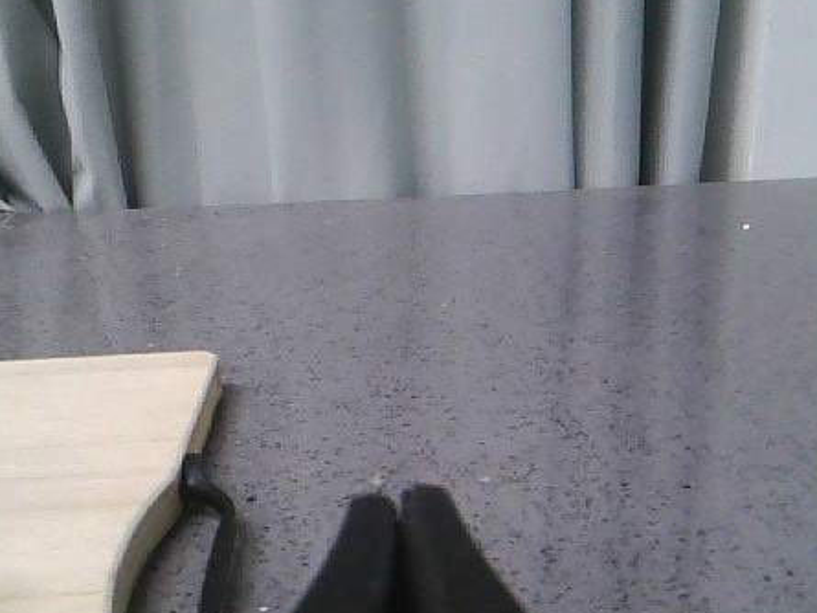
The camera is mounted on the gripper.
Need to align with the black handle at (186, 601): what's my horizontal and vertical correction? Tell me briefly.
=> Correction is 2.4 in to the left and 3.9 in down.
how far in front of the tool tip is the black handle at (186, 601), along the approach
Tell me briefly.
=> 4.6 in or so.
